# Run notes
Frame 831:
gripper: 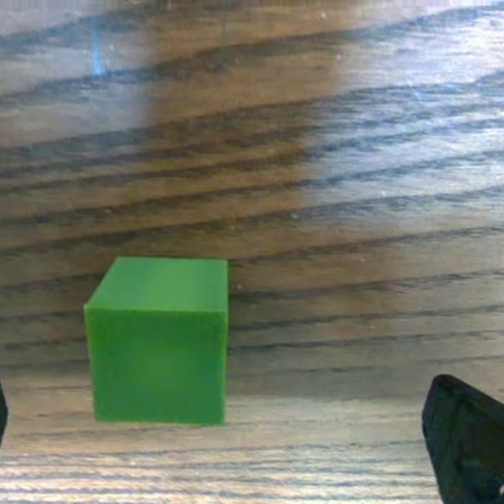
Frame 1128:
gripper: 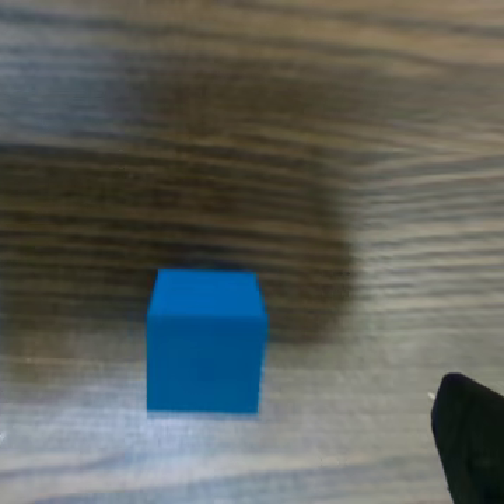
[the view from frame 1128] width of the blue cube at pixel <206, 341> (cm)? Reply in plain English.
Width-wise, the blue cube at pixel <206, 341> comes in at 2.5 centimetres.
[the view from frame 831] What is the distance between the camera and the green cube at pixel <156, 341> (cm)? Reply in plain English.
The picture puts the green cube at pixel <156, 341> at a depth of 8.4 centimetres.
